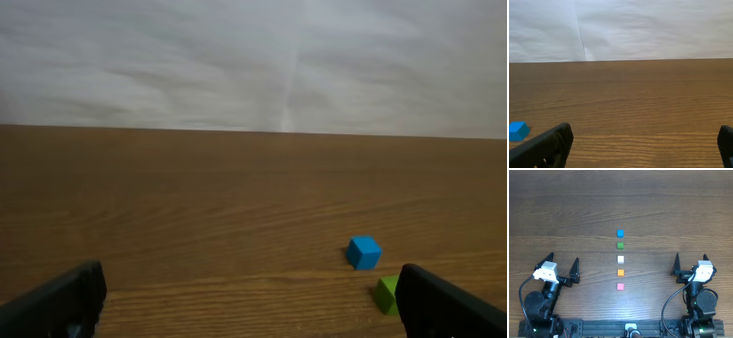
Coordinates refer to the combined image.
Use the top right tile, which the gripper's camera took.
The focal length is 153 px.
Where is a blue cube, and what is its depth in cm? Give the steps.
Location: (516, 131)
Endpoints: (509, 124), (524, 138)
Apparent span = sqrt((524 - 509)^2 + (138 - 124)^2) = 21 px
Physical span: about 4.0 cm
Depth = focal length * physical span / apparent span = 153 * 4.0 / 21 = 29.1 cm
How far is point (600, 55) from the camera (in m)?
0.63
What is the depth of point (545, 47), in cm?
60.4
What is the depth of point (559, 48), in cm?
60.7
